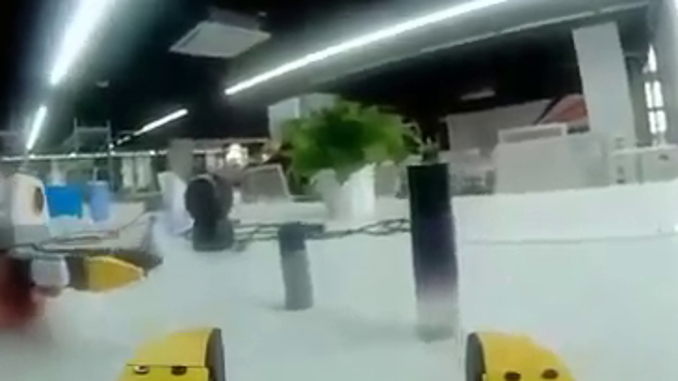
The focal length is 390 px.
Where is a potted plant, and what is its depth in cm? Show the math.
Pixel: (335, 144)
Edge pixels: (317, 188), (372, 107)
Apparent size = √((372 − 317)² + (188 − 107)²) = 98 px
Actual size ≈ 25.9 cm
Distance = focal length × actual size / apparent size = 390 × 25.9 / 98 = 103.1 cm
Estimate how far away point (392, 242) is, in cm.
63.2
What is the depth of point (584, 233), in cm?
47.5
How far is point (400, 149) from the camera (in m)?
1.004
